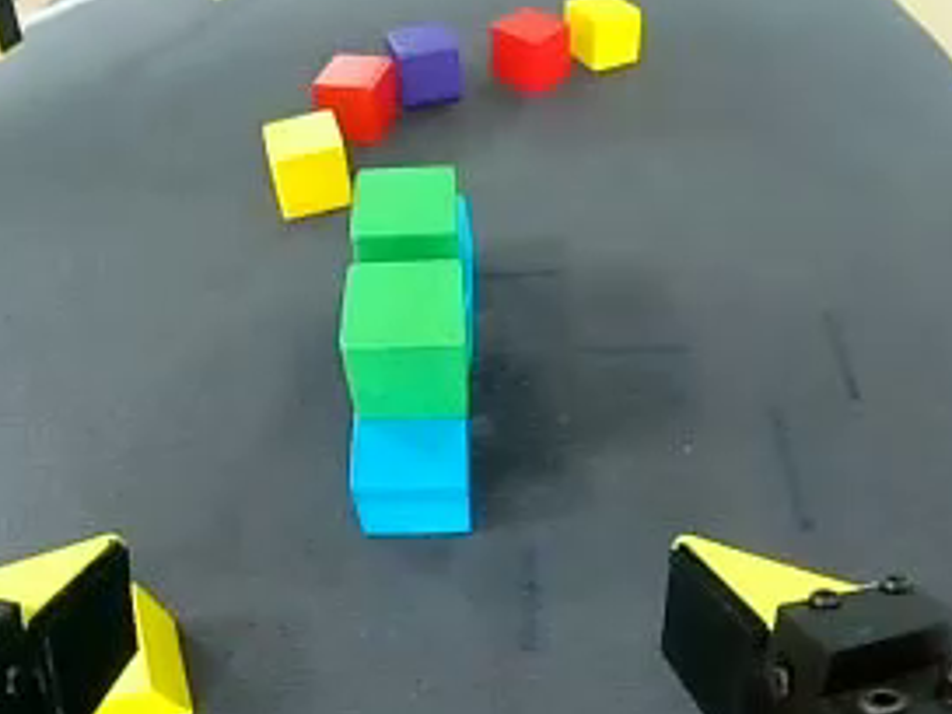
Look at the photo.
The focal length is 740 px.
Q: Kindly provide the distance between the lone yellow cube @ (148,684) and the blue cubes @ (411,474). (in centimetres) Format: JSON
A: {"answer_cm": 8.4}
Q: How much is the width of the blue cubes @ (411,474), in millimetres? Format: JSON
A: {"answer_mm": 32}
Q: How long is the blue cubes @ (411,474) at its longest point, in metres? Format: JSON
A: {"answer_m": 0.106}
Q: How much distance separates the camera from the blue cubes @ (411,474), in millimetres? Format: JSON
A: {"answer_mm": 184}
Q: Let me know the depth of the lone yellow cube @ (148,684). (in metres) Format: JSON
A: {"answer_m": 0.145}
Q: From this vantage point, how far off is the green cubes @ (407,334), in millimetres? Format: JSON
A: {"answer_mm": 176}
